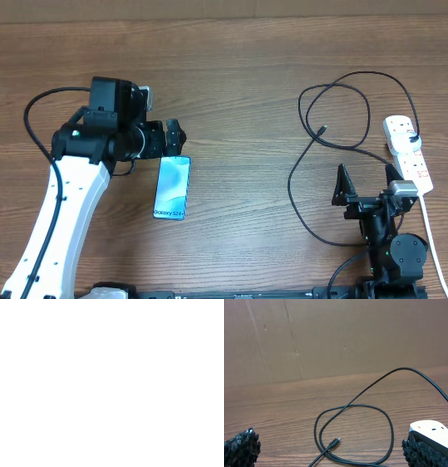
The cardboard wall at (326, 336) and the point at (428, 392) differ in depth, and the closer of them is the point at (428, 392).
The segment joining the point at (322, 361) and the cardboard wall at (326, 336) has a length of 10.0 centimetres.
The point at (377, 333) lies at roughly 56.9 centimetres from the camera.
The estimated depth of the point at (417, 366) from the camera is 61.9 centimetres.
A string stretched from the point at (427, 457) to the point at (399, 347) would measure 57.9 centimetres.
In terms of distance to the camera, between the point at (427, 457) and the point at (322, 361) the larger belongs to the point at (322, 361).
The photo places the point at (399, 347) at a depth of 59.0 centimetres.
